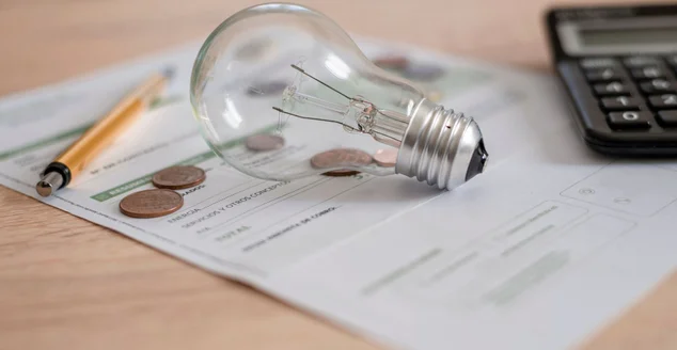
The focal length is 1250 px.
What is the maximum extent of the copper coin at (151, 204)? A rough figure will do. Tell me briefly. I'd put the copper coin at (151, 204) at 0.02 m.
Give the depth of the copper coin at (151, 204) relative to the camera. A rough figure will do. Tell me briefly. 0.42 m, roughly.
what is distance between the copper coin at (151, 204) and the bulb metal screw base at (441, 147)
A rough figure will do. Tell me briefly. It's about 0.10 m.
Range to the bulb metal screw base at (441, 147)? A rough figure will do. Tell me briefly. Close to 0.41 m.
0.051 m of clearance, enough for the bulb metal screw base at (441, 147)? (yes/no) yes
